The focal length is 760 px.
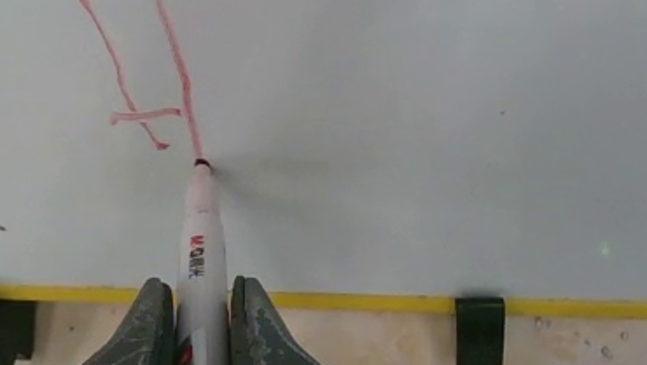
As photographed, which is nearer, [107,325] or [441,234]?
[441,234]

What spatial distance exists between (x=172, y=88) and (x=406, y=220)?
72 millimetres

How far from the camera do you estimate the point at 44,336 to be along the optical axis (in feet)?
0.845

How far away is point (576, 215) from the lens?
0.205 m

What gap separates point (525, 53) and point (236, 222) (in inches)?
3.52

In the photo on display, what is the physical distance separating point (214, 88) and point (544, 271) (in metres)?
0.104

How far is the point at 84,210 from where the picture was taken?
0.712ft

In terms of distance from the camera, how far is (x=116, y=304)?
0.846 ft

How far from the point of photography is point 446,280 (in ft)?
0.727

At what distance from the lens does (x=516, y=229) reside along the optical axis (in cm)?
20.9

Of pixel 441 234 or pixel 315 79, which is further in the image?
pixel 441 234

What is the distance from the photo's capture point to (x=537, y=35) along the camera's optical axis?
175mm

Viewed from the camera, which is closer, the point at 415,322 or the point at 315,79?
the point at 315,79

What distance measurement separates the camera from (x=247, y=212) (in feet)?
0.698

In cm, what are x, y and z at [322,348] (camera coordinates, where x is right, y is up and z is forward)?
(-0.1, -5.4, 24.8)

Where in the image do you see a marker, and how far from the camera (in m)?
(201, 234), 0.164 m

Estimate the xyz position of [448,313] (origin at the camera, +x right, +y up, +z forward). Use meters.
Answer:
(0.039, -0.042, 0.248)

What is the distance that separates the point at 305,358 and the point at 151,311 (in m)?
0.030
